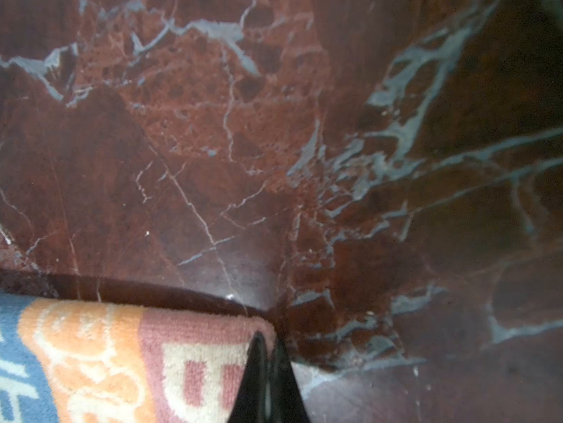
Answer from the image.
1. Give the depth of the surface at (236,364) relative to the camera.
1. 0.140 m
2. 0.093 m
2. 0.093 m
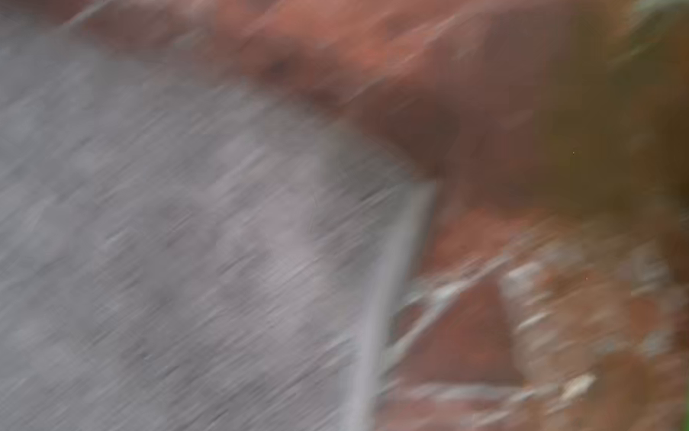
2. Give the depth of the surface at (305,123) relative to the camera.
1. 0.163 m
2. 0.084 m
1. 0.163 m
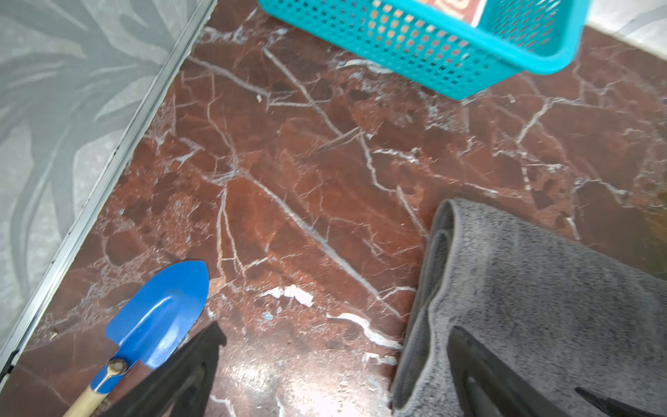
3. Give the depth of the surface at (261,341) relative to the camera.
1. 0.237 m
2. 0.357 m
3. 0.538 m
1. 0.237 m
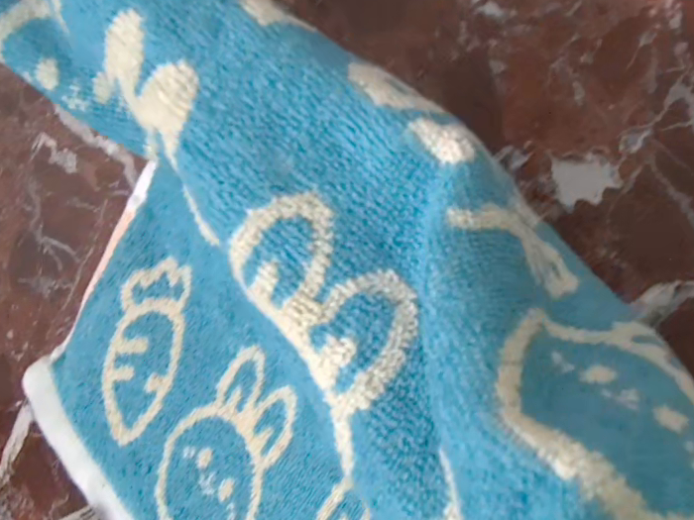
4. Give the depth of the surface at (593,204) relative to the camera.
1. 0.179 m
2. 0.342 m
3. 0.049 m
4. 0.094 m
1. 0.179 m
